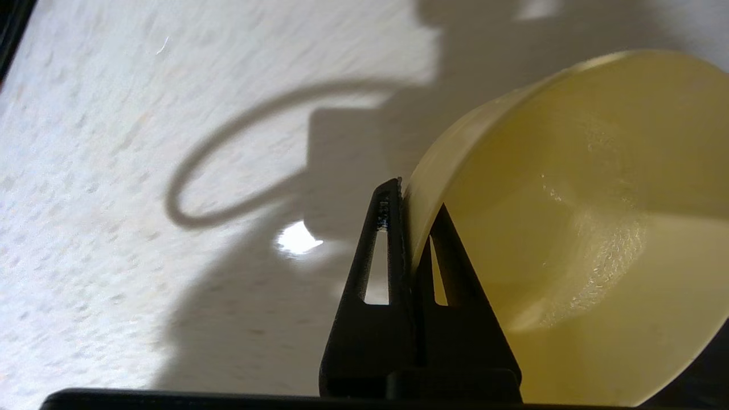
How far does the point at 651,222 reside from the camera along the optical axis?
0.149 meters

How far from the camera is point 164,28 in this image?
15.1 centimetres

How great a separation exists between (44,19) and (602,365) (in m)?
0.265

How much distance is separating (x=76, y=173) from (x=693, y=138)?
0.246 metres

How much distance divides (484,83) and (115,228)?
0.599ft

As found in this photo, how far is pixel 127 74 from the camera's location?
0.155 meters

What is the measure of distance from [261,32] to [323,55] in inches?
1.07

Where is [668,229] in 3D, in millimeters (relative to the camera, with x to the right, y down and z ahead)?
(121, 5, 144)

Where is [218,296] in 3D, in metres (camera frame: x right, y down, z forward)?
(-0.072, 0.040, 0.182)

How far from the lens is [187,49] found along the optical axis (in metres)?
0.153

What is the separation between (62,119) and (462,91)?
0.577ft

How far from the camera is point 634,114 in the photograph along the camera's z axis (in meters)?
0.130

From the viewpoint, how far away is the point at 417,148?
16.8 cm

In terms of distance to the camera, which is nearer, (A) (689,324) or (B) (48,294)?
(A) (689,324)

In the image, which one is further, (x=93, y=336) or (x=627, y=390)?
(x=93, y=336)

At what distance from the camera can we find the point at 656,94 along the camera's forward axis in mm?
118

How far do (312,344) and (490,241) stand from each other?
10.3cm

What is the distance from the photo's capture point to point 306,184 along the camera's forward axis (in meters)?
0.170

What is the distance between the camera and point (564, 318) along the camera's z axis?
6.33 inches

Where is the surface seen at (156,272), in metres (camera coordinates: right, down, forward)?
(-0.100, 0.028, 0.178)
